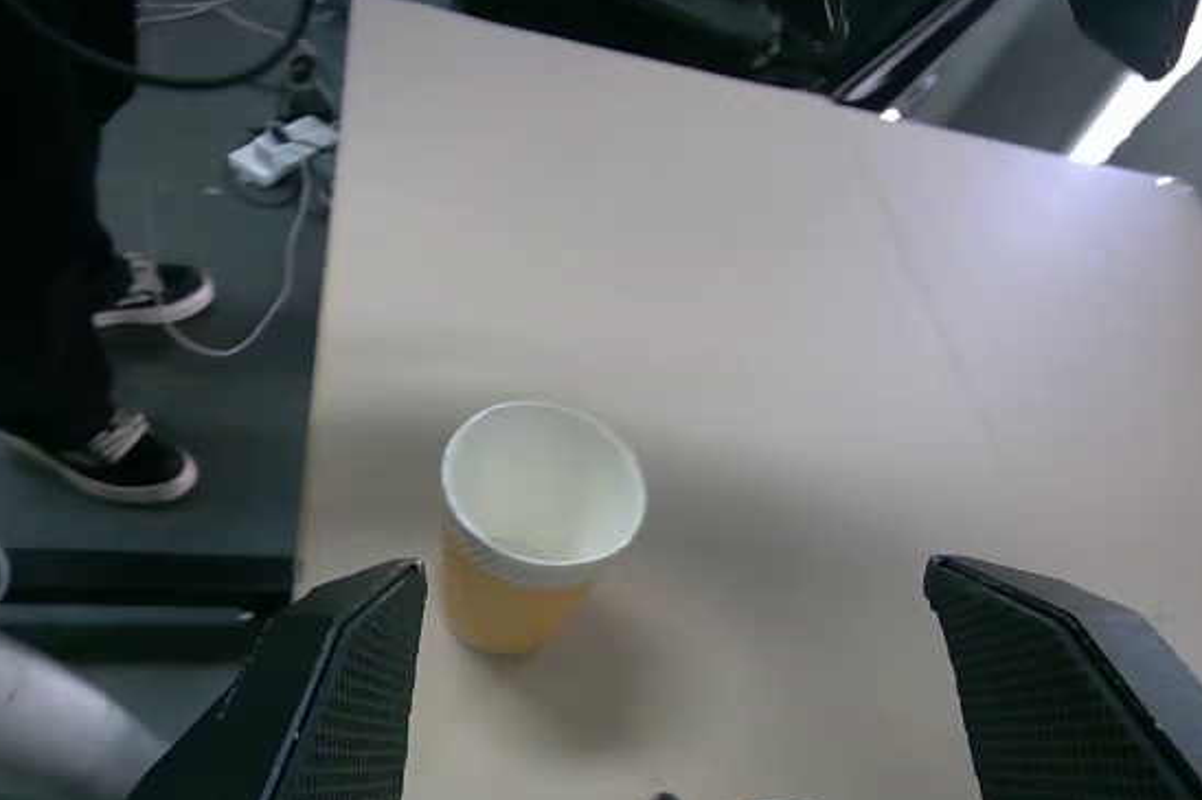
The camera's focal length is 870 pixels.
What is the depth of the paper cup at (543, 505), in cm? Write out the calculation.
Actual size ~ 9.4 cm
Edges: (543, 404), (543, 643)
Apparent size = 643 - 404 = 239 px
Depth = focal length * actual size / apparent size = 870 * 9.4 / 239 = 34.2 cm
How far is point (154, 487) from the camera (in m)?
1.148
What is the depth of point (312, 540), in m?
0.357
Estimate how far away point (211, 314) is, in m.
1.365
